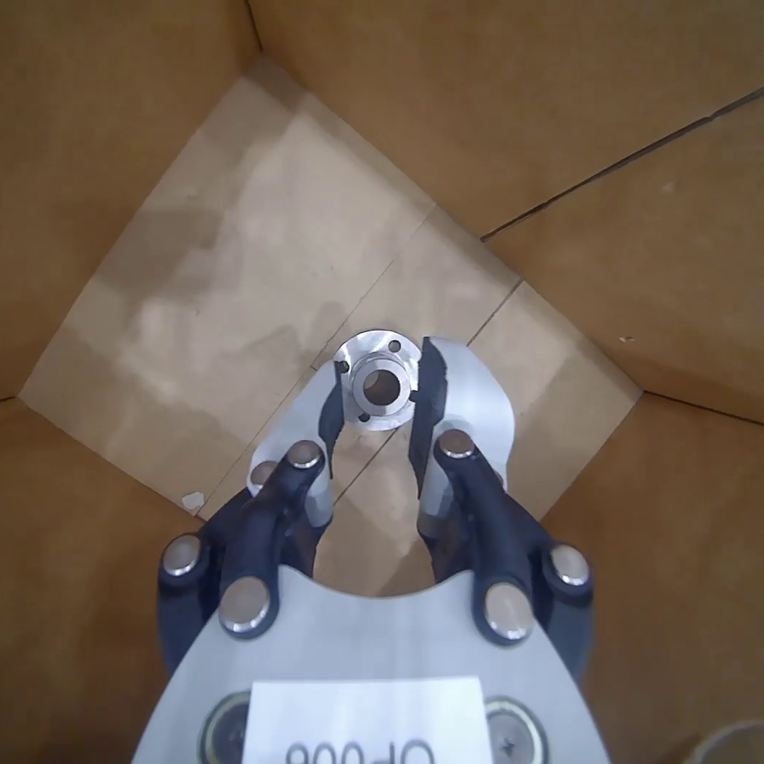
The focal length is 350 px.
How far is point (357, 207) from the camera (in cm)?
17.6
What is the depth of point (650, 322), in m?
0.138
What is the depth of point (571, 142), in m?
0.090
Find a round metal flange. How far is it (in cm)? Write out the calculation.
Location: (379, 362)
Edge pixels: (368, 429), (380, 329)
Apparent span = √((380 - 368)² + (429 - 329)²) = 101 px
True span ≈ 5.4 cm
Distance = focal length · true span / apparent span = 350 · 5.4 / 101 = 18.7 cm
